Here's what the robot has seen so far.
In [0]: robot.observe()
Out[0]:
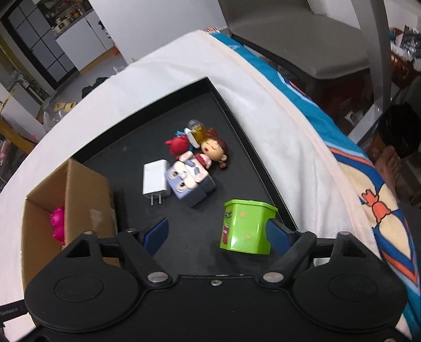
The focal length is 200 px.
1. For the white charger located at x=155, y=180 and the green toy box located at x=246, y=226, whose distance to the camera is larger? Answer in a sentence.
As for the white charger located at x=155, y=180 and the green toy box located at x=246, y=226, the farther away is the white charger.
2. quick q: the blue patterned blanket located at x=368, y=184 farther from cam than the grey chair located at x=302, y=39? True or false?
false
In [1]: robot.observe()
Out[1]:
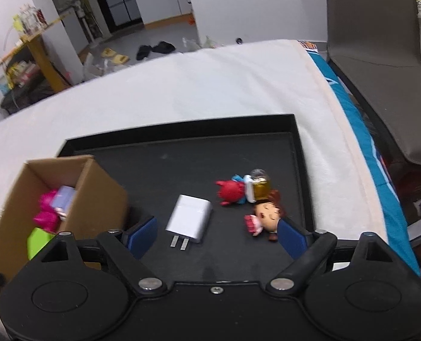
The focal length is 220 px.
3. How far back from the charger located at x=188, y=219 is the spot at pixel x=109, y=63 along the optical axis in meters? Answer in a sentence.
Subtracting the depth of the charger located at x=188, y=219 from that of the spot at pixel x=109, y=63 gives 0.998 meters.
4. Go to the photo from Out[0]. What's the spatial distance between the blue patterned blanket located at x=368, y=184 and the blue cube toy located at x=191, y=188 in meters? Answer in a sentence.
Measured point to point, the blue patterned blanket located at x=368, y=184 and the blue cube toy located at x=191, y=188 are 0.208 meters apart.
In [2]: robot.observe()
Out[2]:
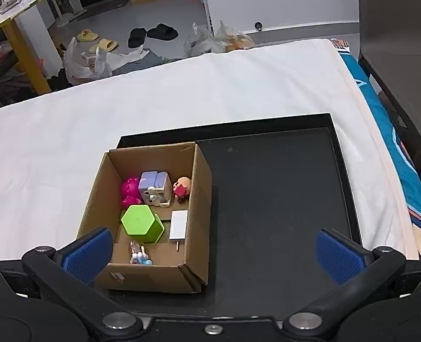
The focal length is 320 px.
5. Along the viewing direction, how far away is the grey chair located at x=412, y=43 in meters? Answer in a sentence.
The range from the camera to the grey chair located at x=412, y=43 is 0.719 meters.
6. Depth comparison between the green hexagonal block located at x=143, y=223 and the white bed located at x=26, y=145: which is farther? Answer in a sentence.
Of the green hexagonal block located at x=143, y=223 and the white bed located at x=26, y=145, the more distant from the viewpoint is the white bed.
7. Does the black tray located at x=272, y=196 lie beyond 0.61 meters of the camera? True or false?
false
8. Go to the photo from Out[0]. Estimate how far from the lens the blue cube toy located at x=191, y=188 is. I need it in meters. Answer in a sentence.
From the lens, the blue cube toy located at x=191, y=188 is about 0.209 meters away.
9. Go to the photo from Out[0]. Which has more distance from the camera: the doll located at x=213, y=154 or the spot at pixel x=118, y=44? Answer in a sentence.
Of the spot at pixel x=118, y=44 and the doll located at x=213, y=154, the more distant from the viewpoint is the spot at pixel x=118, y=44.
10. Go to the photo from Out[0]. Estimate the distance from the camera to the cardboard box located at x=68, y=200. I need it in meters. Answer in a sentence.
Measured from the camera, the cardboard box located at x=68, y=200 is 0.171 meters away.
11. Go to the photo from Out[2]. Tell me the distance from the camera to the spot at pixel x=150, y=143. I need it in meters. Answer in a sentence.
The spot at pixel x=150, y=143 lies at roughly 0.604 meters from the camera.
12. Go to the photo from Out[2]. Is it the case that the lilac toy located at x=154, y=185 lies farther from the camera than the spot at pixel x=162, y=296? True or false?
true
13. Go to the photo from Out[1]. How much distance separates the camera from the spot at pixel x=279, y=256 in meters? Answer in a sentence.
Seen from the camera, the spot at pixel x=279, y=256 lies at a depth of 0.210 meters.
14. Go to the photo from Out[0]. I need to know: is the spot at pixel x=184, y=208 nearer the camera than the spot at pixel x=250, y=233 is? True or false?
false
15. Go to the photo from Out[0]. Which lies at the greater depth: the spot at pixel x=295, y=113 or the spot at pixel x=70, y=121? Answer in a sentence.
When the spot at pixel x=295, y=113 and the spot at pixel x=70, y=121 are compared by camera distance, the farther is the spot at pixel x=70, y=121.
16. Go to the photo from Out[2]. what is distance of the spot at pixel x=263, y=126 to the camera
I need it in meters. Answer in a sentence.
The range from the camera to the spot at pixel x=263, y=126 is 0.555 meters.
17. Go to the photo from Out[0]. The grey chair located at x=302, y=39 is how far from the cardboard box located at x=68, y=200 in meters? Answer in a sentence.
A straight line from the cardboard box located at x=68, y=200 to the grey chair located at x=302, y=39 would be 0.603 meters long.
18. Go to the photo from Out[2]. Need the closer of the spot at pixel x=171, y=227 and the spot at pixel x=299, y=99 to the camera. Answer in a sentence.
Between the spot at pixel x=299, y=99 and the spot at pixel x=171, y=227, the nearer to the camera turns out to be the spot at pixel x=171, y=227.
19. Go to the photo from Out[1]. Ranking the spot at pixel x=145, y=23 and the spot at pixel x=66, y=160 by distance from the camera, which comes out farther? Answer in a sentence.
Ranking the spot at pixel x=145, y=23 and the spot at pixel x=66, y=160 by depth, the farther comes out as the spot at pixel x=145, y=23.
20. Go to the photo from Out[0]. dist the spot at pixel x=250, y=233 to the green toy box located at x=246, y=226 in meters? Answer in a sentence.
Measured point to point, the spot at pixel x=250, y=233 and the green toy box located at x=246, y=226 are 0.007 meters apart.
